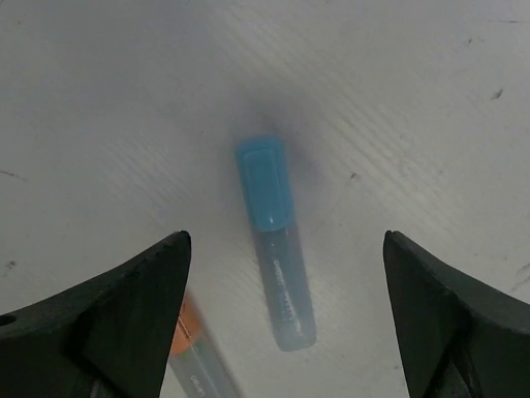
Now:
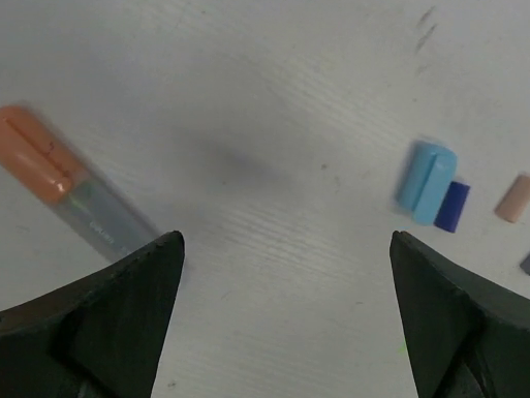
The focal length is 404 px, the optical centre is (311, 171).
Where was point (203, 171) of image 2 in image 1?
[295, 348]
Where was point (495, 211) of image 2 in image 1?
out of view
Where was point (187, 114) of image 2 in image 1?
[299, 301]
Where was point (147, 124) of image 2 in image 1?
[263, 302]
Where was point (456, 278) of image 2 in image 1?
on the gripper
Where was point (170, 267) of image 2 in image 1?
on the gripper
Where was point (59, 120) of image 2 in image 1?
[194, 283]
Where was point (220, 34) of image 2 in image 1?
[348, 246]
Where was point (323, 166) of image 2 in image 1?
[397, 368]
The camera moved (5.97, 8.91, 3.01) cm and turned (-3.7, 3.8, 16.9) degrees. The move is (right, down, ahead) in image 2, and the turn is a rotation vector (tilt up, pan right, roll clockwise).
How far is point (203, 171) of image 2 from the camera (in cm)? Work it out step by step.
Match in image 1: (295, 348)
Lens distortion: small
Corrected for the turn = (295, 348) rotated by (3.7, -3.8, -16.9) degrees = (316, 319)
Parallax in y = 319 - 171 = 148 px
Pixels from centre = 319 - 171 = 148 px
Depth = (focal length · move down - pixels from centre · move ahead) / parallax = (404 · 8.91 - 148 · 3.01) / 148 = (3599.64 - 445.48) / 148 = 3154.16 / 148 = 21.3 cm
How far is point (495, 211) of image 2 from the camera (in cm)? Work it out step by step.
Match in image 1: out of view, so can't triangulate
Estimated depth ≈ 25.8 cm
